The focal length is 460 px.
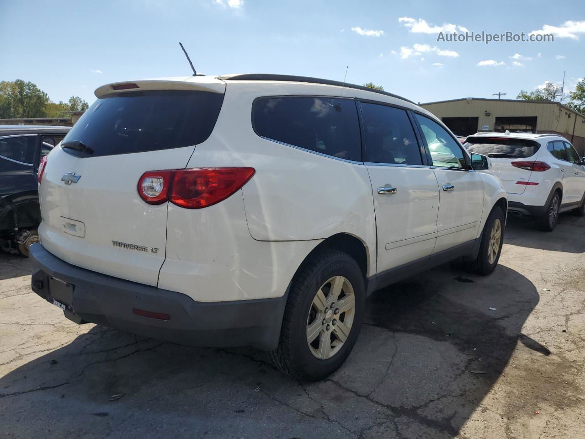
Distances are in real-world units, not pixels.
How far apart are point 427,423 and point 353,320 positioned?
2.70 ft

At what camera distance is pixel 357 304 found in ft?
10.4

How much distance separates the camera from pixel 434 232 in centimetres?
403

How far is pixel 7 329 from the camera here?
368 centimetres

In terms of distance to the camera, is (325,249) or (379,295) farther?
(379,295)

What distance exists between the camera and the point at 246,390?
286 centimetres

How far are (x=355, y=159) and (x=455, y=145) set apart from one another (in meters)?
1.99

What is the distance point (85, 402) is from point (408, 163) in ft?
9.46

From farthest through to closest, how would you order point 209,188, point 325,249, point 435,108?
1. point 435,108
2. point 325,249
3. point 209,188

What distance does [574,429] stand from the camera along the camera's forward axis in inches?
101

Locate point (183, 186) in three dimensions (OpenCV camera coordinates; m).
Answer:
(-0.54, -0.16, 2.27)

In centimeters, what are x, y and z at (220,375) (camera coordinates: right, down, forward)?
(-47, 104, 303)

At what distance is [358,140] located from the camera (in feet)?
10.8

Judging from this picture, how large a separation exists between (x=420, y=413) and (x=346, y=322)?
2.44ft

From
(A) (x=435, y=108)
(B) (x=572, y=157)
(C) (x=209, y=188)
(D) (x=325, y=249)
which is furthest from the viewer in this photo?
(A) (x=435, y=108)

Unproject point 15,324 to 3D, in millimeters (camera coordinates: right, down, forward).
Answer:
(-2293, 869, 3777)

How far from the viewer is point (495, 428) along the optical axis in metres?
2.56

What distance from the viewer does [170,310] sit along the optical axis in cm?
230

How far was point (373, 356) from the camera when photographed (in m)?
3.38

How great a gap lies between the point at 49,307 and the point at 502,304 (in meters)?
4.35

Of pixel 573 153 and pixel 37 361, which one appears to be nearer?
pixel 37 361

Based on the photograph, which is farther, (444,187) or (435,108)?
(435,108)

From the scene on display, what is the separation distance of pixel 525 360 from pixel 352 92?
237 centimetres
